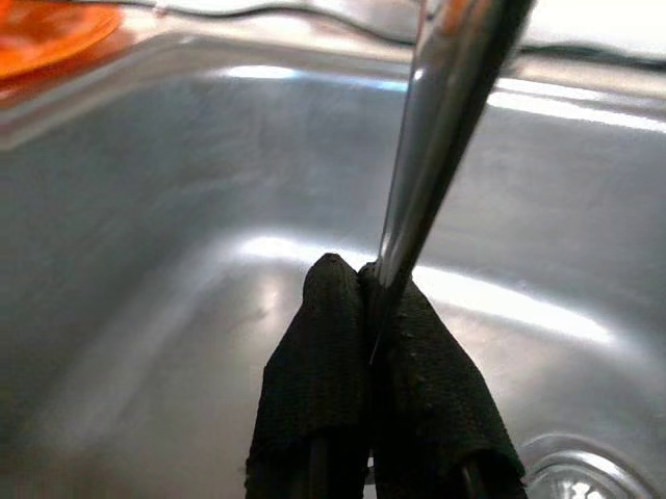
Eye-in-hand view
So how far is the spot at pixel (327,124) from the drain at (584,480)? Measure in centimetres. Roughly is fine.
31 centimetres
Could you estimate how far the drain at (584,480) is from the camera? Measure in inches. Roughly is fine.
11 inches
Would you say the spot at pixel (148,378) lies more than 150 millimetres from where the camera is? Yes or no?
yes
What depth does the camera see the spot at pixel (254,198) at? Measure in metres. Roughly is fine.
0.36 metres
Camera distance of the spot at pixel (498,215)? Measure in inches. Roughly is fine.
13 inches
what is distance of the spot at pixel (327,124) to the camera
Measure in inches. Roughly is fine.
13 inches
